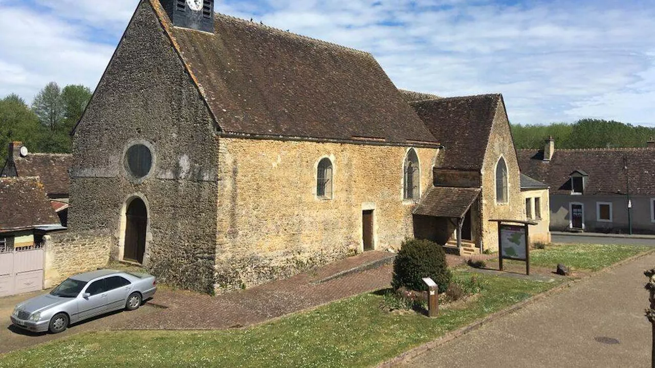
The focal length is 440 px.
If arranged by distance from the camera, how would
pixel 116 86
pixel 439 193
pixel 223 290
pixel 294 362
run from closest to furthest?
1. pixel 294 362
2. pixel 223 290
3. pixel 116 86
4. pixel 439 193

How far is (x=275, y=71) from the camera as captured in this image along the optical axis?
1930 cm

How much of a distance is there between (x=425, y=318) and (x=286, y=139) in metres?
8.28

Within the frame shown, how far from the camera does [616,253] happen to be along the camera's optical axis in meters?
22.4

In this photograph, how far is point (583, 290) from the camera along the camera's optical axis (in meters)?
14.9

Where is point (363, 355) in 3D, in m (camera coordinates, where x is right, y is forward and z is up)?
(0.76, 9.16, -3.61)

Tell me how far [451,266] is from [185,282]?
1078 centimetres

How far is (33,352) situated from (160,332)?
280 centimetres

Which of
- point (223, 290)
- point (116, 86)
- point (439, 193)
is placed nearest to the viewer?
point (223, 290)

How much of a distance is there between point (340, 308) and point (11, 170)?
1095 inches

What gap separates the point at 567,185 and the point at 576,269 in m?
21.4

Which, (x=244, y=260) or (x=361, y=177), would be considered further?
(x=361, y=177)

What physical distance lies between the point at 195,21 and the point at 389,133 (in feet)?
32.8

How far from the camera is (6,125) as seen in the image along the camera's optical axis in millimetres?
50094

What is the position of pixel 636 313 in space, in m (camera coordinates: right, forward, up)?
(8.84, 12.46, -3.70)

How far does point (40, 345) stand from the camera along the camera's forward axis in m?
10.8

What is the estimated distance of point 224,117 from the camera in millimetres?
15047

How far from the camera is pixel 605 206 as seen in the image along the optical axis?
114 feet

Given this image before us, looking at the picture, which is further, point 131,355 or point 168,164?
point 168,164

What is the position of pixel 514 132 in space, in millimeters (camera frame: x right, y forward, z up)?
(33864, 79125, 9291)

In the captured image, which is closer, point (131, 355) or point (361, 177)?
point (131, 355)

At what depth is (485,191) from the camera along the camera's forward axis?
2184cm

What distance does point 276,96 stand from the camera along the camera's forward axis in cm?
1797
